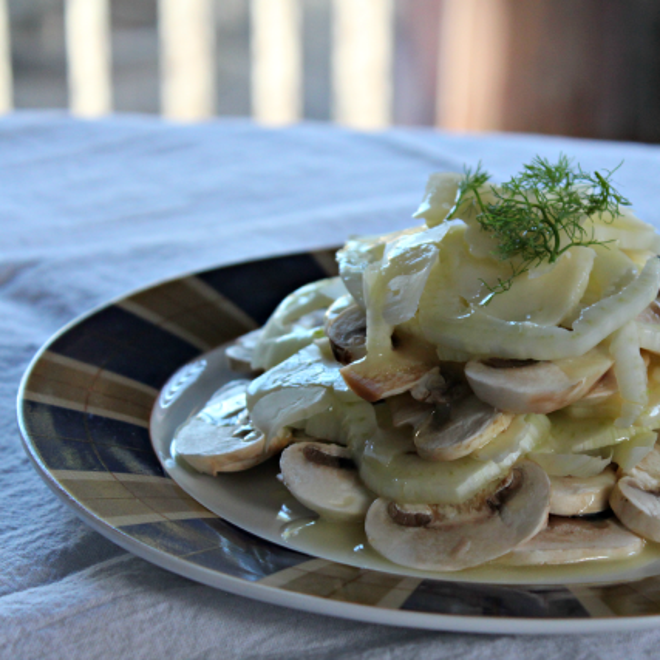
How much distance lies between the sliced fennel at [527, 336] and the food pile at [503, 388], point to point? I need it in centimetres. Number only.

1.4

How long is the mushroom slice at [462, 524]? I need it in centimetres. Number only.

3.9

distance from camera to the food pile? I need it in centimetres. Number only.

29.2

